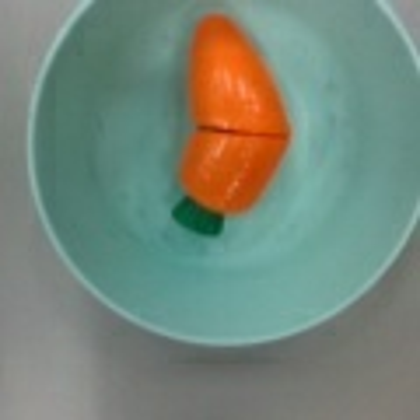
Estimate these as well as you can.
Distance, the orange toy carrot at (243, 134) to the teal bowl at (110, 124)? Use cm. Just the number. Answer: 5.6
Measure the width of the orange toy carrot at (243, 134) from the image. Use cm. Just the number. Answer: 3.1
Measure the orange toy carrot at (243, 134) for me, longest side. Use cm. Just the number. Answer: 5.9
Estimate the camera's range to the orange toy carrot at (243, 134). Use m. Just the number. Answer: 0.180
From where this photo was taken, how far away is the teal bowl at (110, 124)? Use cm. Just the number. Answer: 20.4
